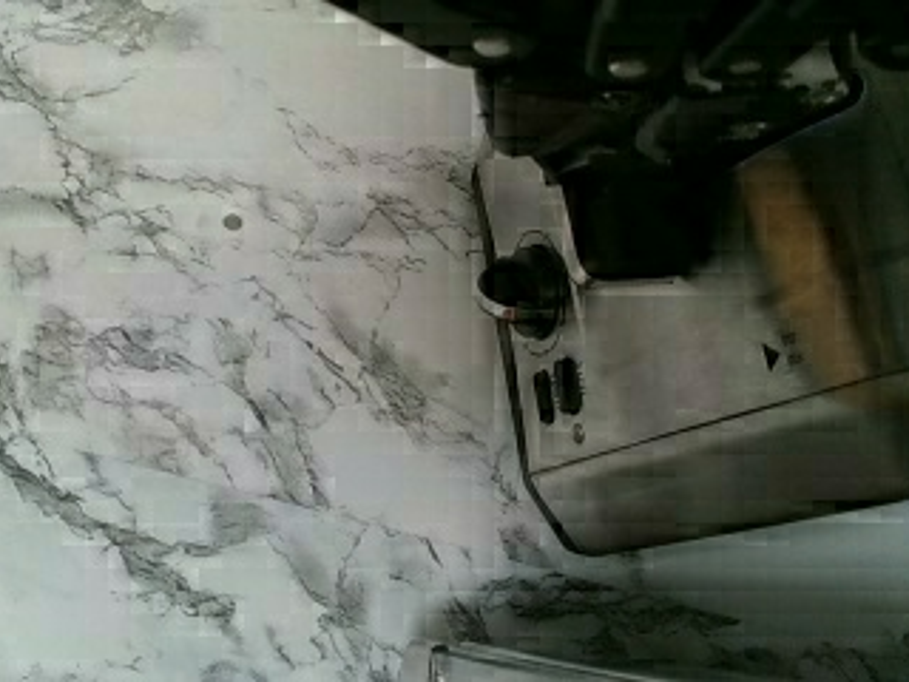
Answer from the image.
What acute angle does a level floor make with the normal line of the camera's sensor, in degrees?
66
